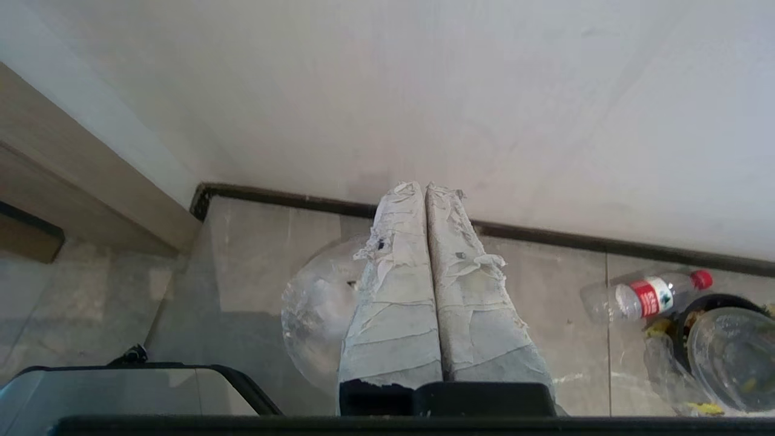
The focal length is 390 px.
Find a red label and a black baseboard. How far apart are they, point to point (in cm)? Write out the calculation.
Red label: pixel (642, 286), depth ≈ 66.9 cm
Black baseboard: pixel (757, 267), depth ≈ 72.7 cm
Offset across the image ≈ 25.9 cm
Depth offset = 72.7 - 66.9 = 5.8 cm
Total distance = sqrt(offset across the image^2 + depth offset^2) = sqrt(25.9^2 + 5.8^2) = 26.5 cm
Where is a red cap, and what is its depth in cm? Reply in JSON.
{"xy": [700, 276], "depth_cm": 70.3}
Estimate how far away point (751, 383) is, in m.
0.585
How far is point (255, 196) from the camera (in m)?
0.812
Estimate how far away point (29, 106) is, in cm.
44.8
